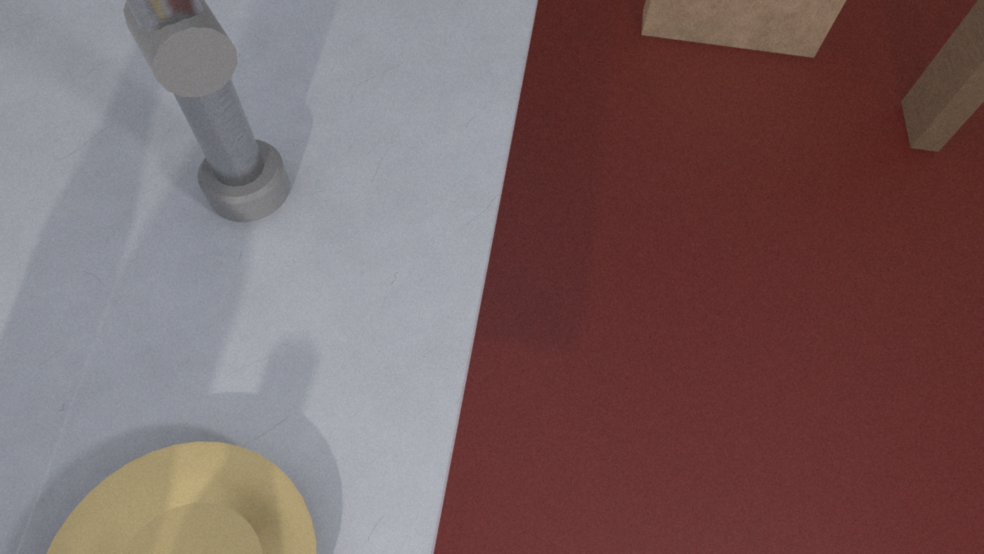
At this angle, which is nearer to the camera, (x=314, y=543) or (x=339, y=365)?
(x=314, y=543)

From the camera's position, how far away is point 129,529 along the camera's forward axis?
46.4 cm

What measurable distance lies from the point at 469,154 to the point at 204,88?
0.824ft

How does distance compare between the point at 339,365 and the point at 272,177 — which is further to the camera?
the point at 272,177

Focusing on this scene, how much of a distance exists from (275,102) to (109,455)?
360 mm

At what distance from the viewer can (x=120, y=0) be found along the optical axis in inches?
29.32

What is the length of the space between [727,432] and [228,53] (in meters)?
1.21

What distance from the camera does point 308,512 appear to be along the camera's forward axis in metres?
0.46

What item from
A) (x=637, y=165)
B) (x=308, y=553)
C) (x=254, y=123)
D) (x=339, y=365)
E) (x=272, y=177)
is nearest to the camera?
(x=308, y=553)

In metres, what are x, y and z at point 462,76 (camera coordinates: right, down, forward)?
(-0.031, -0.207, 0.702)

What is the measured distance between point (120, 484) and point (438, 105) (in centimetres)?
43.0

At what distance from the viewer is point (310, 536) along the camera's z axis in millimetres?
451

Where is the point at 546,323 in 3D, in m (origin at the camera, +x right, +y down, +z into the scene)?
(0.118, 0.102, 1.474)

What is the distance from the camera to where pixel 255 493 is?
1.553 feet

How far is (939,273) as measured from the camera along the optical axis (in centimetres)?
157.1

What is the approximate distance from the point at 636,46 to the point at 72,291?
1.70 m

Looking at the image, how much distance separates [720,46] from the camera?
6.366ft

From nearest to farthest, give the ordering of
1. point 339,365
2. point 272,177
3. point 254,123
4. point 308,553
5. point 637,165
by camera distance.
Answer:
point 308,553 → point 339,365 → point 272,177 → point 254,123 → point 637,165

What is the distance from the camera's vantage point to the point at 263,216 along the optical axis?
599 mm

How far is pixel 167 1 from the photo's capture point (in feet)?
1.39

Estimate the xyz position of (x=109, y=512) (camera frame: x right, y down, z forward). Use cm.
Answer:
(-26.0, 16.0, 46.2)

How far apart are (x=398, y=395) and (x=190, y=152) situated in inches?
12.53

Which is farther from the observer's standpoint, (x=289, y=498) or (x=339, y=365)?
(x=339, y=365)
